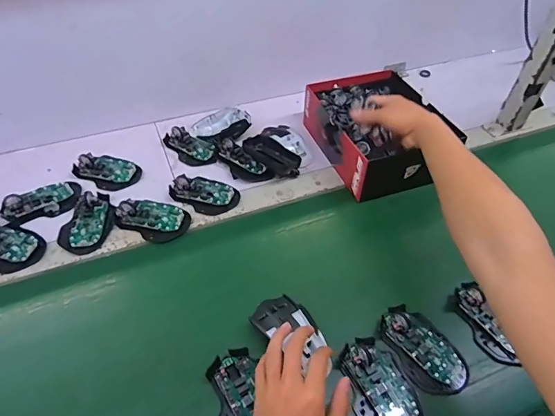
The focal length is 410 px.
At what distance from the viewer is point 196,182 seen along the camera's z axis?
69.0 centimetres

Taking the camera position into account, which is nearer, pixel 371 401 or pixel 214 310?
pixel 371 401

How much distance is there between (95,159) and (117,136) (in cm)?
8.1

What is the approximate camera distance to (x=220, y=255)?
62.8cm

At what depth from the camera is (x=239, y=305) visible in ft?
1.998

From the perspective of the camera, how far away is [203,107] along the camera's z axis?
0.906 meters

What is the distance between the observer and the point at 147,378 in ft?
1.712

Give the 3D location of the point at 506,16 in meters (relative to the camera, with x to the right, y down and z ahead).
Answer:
(0.510, -0.427, 0.909)

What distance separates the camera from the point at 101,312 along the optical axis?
0.546m

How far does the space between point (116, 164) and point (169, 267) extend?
23.4 centimetres

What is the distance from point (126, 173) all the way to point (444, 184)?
1.655 feet

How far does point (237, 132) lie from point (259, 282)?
0.289 m

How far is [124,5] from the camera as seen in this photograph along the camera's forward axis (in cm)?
76.4

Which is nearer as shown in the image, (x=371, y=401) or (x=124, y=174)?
(x=371, y=401)

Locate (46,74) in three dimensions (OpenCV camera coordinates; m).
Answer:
(-0.417, -0.241, 0.738)

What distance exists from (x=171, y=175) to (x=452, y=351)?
0.507 meters

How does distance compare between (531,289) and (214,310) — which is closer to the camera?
(531,289)

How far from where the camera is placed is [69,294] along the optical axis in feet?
1.809

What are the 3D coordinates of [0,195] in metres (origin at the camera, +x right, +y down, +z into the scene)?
(-0.459, -0.021, 0.678)

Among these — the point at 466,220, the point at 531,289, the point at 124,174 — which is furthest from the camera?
the point at 124,174

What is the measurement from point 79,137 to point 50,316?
37.5 centimetres

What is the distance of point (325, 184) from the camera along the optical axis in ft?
2.307

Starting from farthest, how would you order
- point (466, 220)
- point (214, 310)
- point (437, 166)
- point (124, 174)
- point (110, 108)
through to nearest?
point (110, 108)
point (124, 174)
point (214, 310)
point (437, 166)
point (466, 220)
